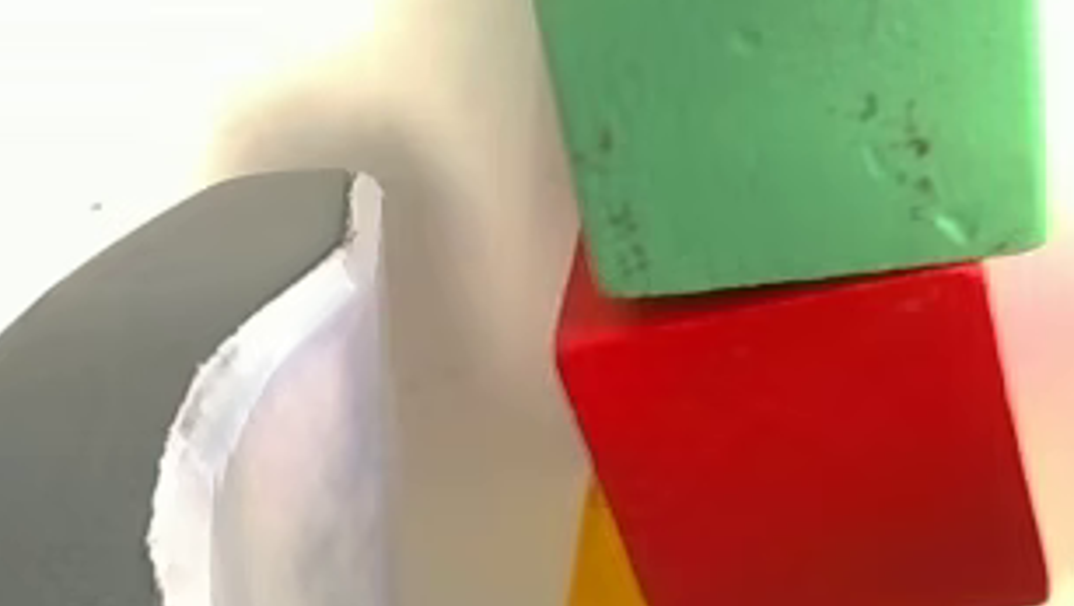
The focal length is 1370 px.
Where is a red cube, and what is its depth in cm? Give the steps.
Position in the image: (806, 450)
Edges: (592, 460), (1008, 403)
Apparent size = √((1008 - 592)² + (460 - 403)²) = 420 px
Real size ≈ 3.9 cm
Distance = focal length × real size / apparent size = 1370 × 3.9 / 420 = 12.7 cm
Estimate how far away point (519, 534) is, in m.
0.198
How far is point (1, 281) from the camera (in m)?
0.197
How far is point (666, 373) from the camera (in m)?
0.131
